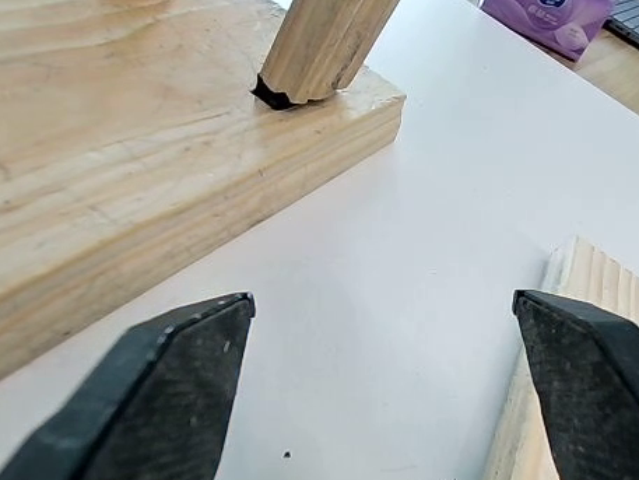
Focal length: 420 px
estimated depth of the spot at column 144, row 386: 6.4 centimeters
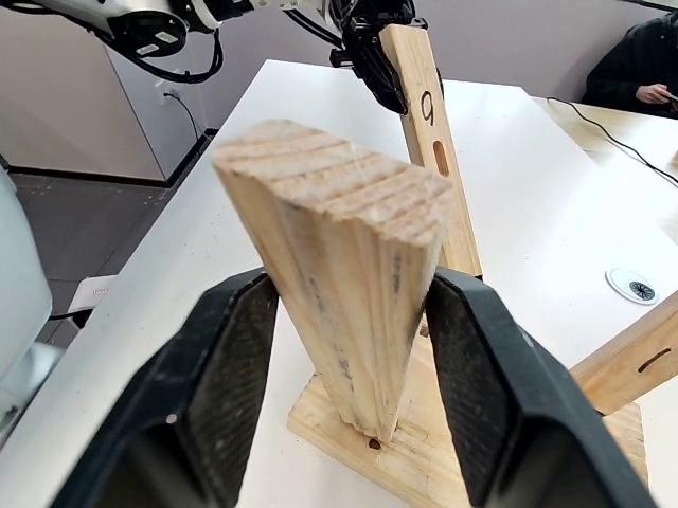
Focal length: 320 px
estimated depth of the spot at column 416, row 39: 24.4 centimeters
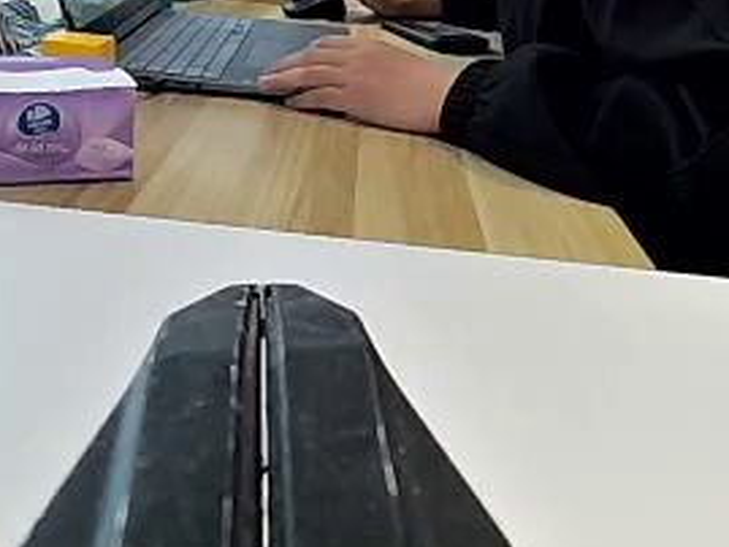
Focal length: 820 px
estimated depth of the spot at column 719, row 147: 56.3 centimeters
